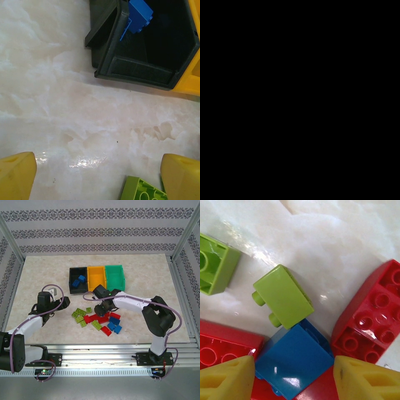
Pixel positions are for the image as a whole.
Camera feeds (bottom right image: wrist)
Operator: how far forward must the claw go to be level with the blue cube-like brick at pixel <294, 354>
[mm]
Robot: 6 mm
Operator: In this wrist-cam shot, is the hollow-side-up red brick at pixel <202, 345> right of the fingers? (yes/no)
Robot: No
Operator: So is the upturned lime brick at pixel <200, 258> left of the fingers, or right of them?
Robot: Left
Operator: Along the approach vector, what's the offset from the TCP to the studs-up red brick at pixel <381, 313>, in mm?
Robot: 17 mm
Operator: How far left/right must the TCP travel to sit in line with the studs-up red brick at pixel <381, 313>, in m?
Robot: Right 0.053 m
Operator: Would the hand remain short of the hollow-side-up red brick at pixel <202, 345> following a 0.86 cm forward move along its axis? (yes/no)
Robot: Yes
